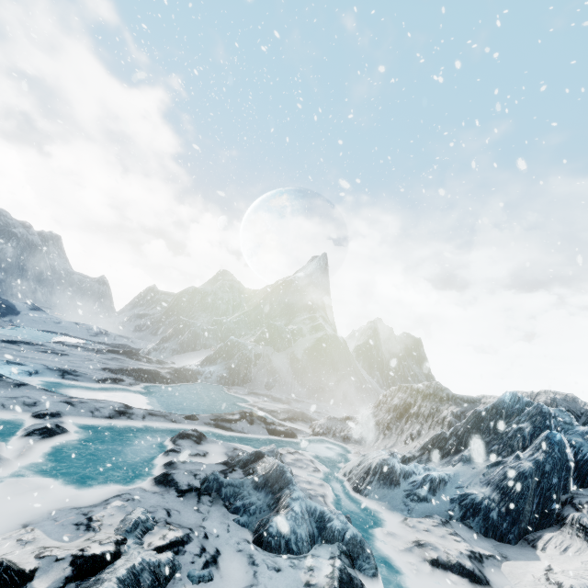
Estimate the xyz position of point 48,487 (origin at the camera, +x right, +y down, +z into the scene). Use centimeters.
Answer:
(-580, 457, 694)

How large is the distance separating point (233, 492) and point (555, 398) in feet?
56.8

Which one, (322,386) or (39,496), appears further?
(322,386)

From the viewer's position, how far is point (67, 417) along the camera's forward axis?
11734 millimetres

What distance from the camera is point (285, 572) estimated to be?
18.8ft

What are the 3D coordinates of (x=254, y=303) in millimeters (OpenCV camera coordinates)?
(-9091, 2194, 66875)

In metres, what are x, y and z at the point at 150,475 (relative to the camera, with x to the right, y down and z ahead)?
(-4.32, 5.45, 8.84)

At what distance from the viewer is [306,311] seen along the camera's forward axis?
2362 inches

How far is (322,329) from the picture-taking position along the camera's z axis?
53.0 metres

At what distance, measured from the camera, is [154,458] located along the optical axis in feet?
33.6

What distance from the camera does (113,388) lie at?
1952cm

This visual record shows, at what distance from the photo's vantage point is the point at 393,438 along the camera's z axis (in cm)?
1867

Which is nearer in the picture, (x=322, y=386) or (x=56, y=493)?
(x=56, y=493)

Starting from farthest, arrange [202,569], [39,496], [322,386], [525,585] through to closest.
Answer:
1. [322,386]
2. [525,585]
3. [39,496]
4. [202,569]

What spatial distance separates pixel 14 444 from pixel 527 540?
633 inches

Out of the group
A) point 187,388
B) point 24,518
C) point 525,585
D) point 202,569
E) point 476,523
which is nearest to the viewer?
point 202,569

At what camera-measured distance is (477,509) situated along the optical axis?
33.9 feet

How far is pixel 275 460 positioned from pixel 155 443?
6054 millimetres

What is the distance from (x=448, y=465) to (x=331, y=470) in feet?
17.0

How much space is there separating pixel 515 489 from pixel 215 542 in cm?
1068

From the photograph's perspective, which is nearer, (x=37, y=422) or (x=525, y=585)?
(x=525, y=585)

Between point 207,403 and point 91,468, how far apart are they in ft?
47.6

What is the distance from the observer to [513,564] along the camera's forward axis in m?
8.18
